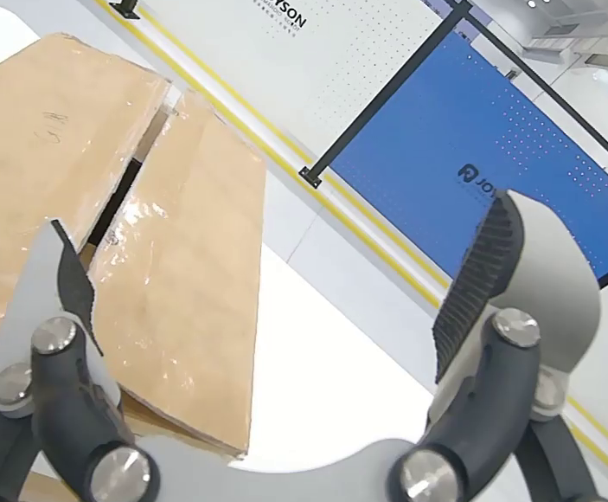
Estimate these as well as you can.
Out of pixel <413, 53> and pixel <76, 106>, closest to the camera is pixel <76, 106>.
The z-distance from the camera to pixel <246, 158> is 0.40m.
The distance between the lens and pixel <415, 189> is 2.30m.
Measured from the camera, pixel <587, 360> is 2.43m away.
